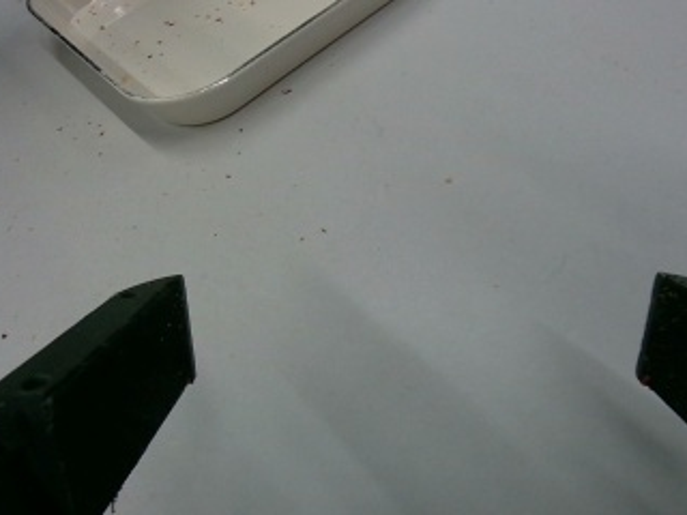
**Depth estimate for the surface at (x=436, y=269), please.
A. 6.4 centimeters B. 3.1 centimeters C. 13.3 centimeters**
C

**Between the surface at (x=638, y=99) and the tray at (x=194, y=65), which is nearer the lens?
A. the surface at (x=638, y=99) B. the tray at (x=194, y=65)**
A

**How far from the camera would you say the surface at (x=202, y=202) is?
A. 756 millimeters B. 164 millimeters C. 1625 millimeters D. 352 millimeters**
B

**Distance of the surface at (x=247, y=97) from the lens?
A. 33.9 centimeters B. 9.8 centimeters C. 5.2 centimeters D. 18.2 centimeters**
D

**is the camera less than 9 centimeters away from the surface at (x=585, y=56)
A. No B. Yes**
A

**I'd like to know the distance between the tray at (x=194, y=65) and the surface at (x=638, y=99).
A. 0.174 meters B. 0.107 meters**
A

